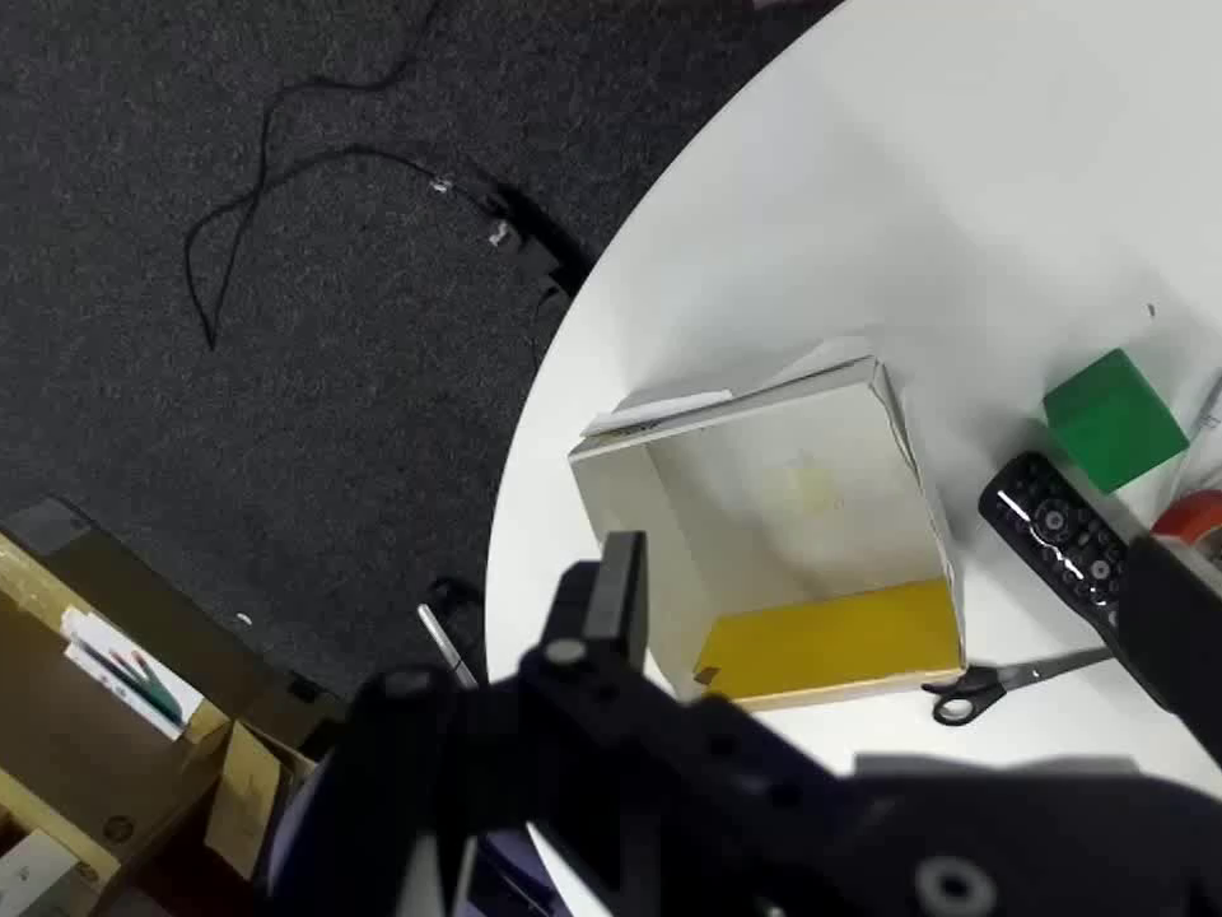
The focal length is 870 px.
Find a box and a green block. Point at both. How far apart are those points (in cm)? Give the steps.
Box: pixel (752, 466), depth ≈ 56.8 cm
Green block: pixel (1109, 418), depth ≈ 45.4 cm
Difference across the image ≈ 18.2 cm
Depth difference = 56.8 - 45.4 = 11.4 cm
Straight-line distance = √(difference across the image² + depth difference²) = √(18.2² + 11.4²) = 21.5 cm
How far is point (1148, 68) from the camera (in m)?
0.428
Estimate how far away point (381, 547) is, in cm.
168.7
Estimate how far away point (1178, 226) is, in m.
0.452
